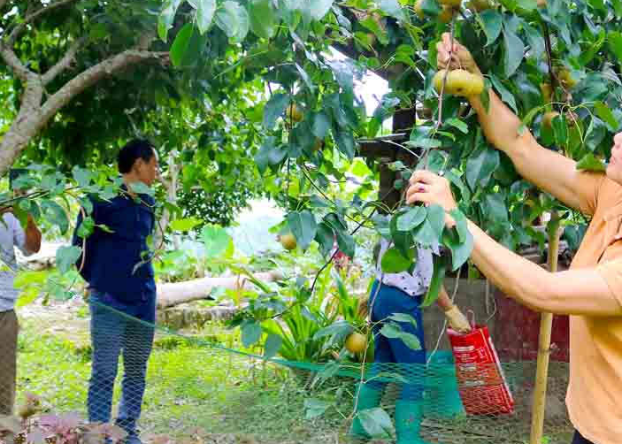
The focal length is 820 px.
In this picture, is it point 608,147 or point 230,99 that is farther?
point 230,99

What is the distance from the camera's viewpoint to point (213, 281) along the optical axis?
830cm

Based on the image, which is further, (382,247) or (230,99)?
(230,99)

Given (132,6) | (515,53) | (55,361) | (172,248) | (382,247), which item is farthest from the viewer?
(172,248)

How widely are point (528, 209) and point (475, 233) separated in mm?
838

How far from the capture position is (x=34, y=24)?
12.2 ft

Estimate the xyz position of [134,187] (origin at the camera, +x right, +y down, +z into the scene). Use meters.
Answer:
(-0.52, -0.10, 2.43)

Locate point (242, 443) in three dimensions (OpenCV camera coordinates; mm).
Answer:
(-207, 678, 2584)

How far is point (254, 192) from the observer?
8.41m

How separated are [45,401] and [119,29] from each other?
6.78ft

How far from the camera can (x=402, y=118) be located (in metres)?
4.60

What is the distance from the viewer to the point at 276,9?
55.8 inches

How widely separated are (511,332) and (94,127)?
8.51 feet

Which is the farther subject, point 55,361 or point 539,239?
point 55,361

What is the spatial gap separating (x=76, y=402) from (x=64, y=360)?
173 centimetres

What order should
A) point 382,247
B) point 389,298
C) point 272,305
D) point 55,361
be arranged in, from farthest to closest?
1. point 55,361
2. point 389,298
3. point 382,247
4. point 272,305

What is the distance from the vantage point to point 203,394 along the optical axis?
12.6 feet

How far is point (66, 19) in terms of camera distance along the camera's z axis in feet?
11.9

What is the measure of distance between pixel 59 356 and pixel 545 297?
5330 millimetres

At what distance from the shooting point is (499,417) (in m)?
3.80

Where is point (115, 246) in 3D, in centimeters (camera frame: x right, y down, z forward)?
(-85, 10, 363)

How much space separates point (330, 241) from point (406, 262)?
9.7 inches

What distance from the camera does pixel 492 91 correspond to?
5.77 feet
